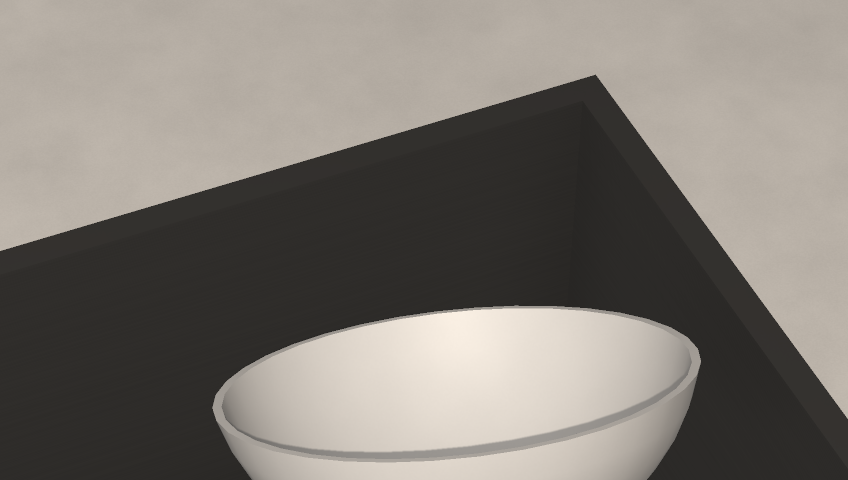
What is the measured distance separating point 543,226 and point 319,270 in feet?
0.301

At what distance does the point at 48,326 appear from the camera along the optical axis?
103.9cm

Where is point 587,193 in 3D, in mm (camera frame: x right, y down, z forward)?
(60, -17, 1101)

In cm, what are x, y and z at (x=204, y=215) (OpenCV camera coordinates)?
(-7.6, -0.8, 103.5)

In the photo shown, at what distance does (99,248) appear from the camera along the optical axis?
40.32 inches

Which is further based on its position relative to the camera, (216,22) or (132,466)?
(216,22)

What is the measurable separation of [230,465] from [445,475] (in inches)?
9.69

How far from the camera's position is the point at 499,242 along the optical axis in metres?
1.113

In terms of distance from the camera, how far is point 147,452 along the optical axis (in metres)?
1.107

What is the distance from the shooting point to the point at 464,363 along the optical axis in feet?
3.432

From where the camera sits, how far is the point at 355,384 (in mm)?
1037

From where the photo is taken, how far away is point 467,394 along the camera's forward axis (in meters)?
1.043

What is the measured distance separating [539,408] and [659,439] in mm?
105

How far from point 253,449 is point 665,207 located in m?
0.192

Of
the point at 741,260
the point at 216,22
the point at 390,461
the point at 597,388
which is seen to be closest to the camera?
the point at 390,461

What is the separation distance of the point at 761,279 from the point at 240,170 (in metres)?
0.230

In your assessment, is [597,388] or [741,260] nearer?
[597,388]

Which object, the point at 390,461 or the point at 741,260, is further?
the point at 741,260

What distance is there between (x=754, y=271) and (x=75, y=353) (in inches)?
13.11

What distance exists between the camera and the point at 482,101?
1330 millimetres

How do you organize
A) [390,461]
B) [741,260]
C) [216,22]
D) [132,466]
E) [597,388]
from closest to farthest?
[390,461] < [597,388] < [132,466] < [741,260] < [216,22]

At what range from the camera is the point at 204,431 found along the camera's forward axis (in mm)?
1113

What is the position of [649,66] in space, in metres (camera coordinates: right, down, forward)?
(0.102, -0.078, 1.348)
